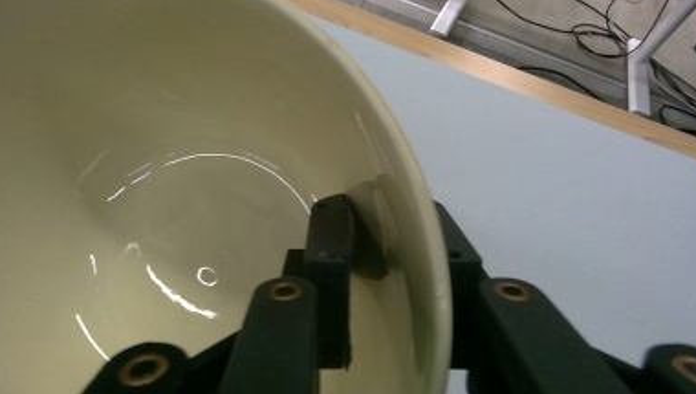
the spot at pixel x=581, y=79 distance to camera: 1527 millimeters
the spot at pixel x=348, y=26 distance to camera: 363 millimeters
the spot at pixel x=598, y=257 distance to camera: 244 millimeters
